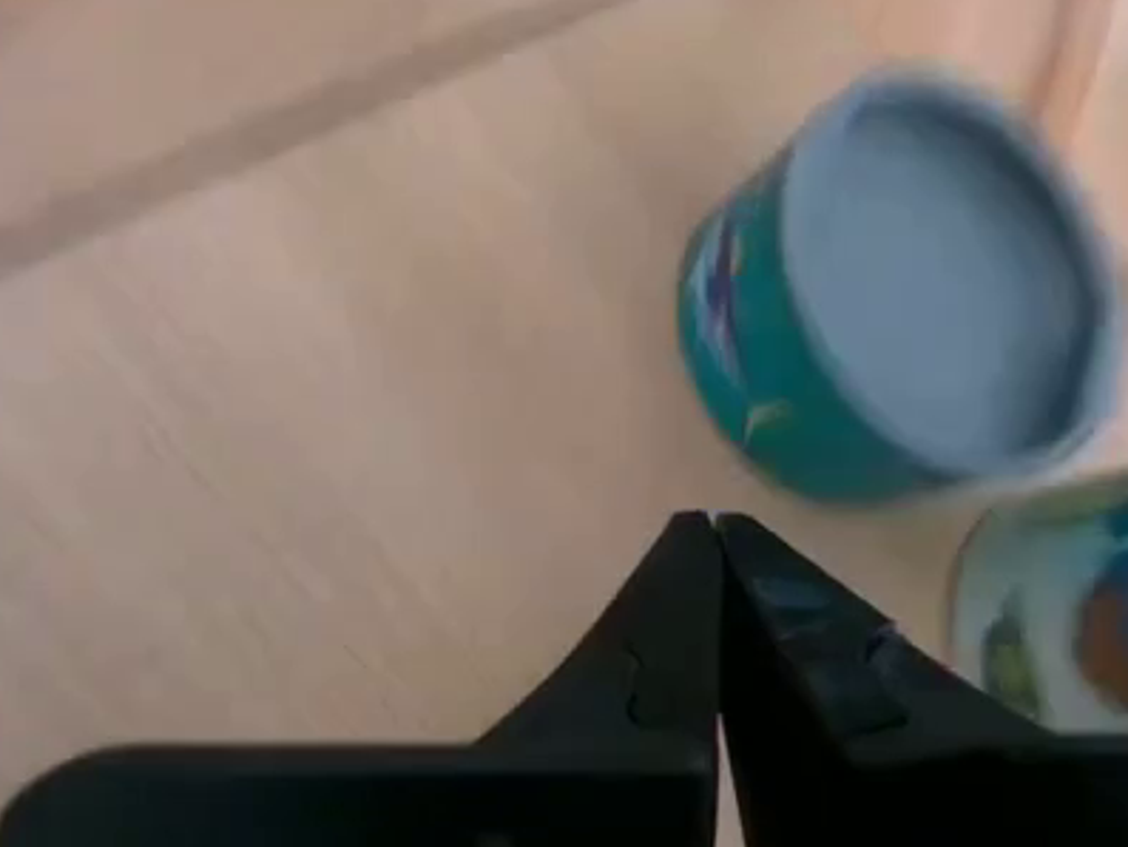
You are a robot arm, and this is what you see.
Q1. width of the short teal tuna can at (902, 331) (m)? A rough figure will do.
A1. about 0.07 meters

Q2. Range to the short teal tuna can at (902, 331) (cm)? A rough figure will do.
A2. about 14 centimeters

